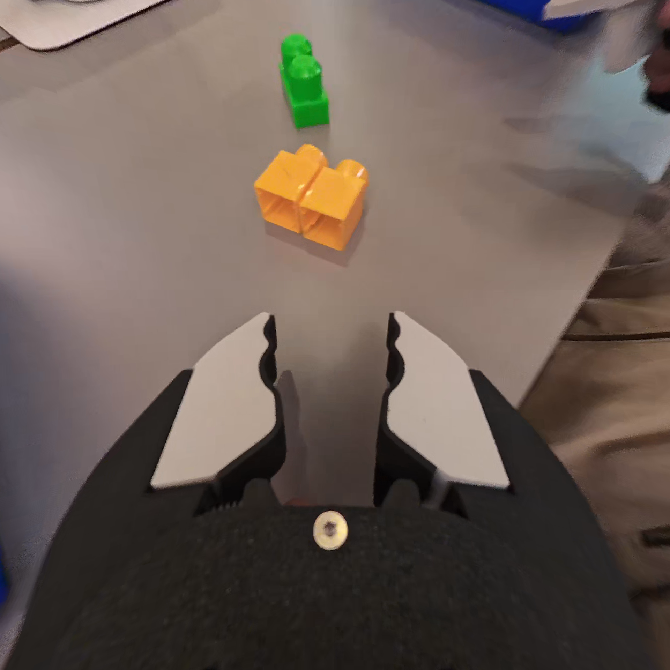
Question: Work out how much farther the surface at (539, 84) lies from the camera than the surface at (628, 41) does. Use a full sentence.
Answer: Compared with the surface at (628, 41), the surface at (539, 84) is farther from the lens by 10.1 cm.

Question: How far into the scene is the surface at (395, 256), counting from the camera? Use a full sentence.
Answer: In camera coordinates, the surface at (395, 256) has a depth of 20.4 cm.

Question: Which is the more distant of the surface at (294, 27) and the surface at (282, 665)? Use a full sentence.
Answer: When the surface at (294, 27) and the surface at (282, 665) are compared by camera distance, the farther is the surface at (294, 27).

Question: Distance of the surface at (539, 84) relative to the surface at (102, 202)? Use a full sentence.
Answer: The vector from the surface at (102, 202) to the surface at (539, 84) has a length of 41.3 cm.

Question: what is distance of the surface at (661, 606) to the camera
Use a full sentence.
Answer: The image puts the surface at (661, 606) at a depth of 13.9 cm.

